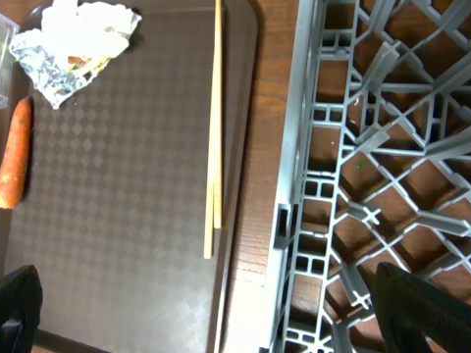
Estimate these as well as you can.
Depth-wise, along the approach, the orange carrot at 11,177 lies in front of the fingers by 26 centimetres.
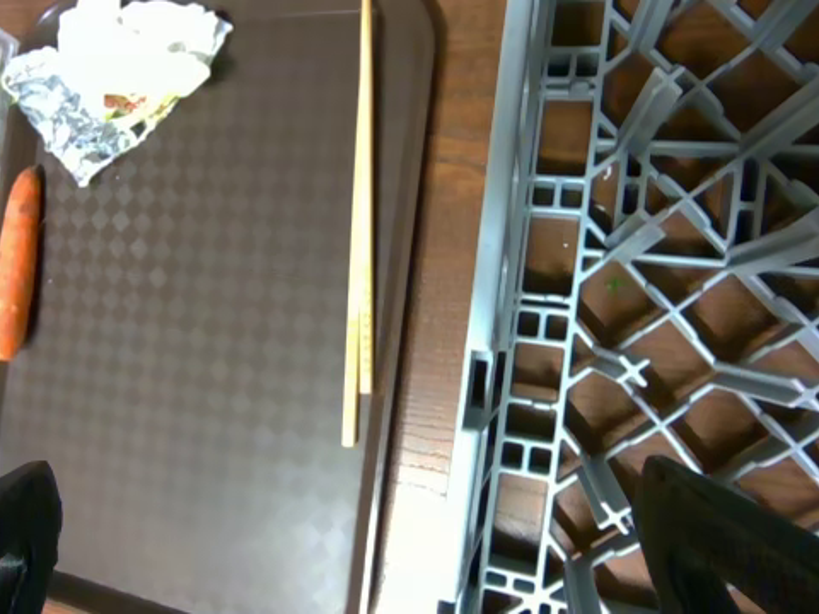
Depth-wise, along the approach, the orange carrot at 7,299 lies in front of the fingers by 26 centimetres.
